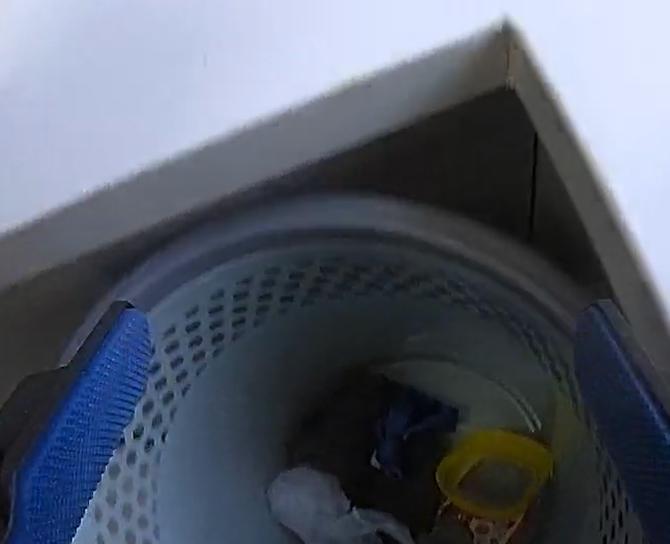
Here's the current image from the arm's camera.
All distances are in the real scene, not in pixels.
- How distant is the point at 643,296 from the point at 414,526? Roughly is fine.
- 30 centimetres
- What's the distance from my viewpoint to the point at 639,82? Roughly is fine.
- 16 centimetres
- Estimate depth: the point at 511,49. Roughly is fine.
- 18 centimetres
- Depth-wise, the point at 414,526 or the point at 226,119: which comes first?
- The point at 226,119
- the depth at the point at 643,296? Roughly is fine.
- 15 centimetres
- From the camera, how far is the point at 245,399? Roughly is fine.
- 36 centimetres
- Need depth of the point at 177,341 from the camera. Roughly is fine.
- 28 centimetres
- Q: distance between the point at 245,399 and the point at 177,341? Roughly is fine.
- 9 centimetres
